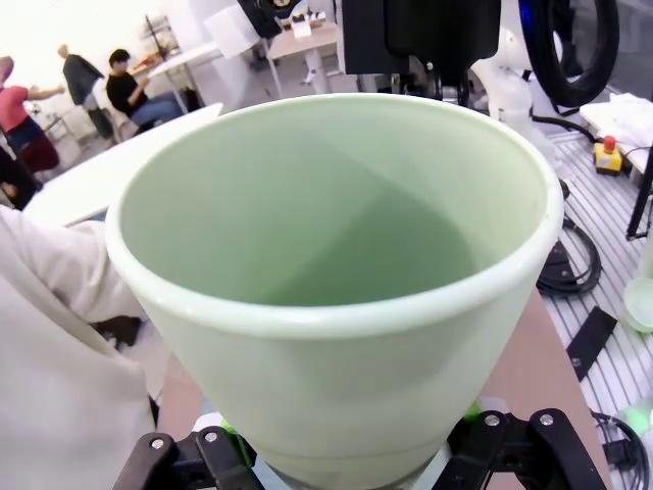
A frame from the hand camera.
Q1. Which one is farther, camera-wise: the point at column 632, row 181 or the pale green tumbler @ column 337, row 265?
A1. the point at column 632, row 181

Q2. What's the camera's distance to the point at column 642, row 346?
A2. 48.5 cm

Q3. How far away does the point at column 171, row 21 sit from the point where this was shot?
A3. 323.6 cm

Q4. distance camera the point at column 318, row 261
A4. 13.3 cm

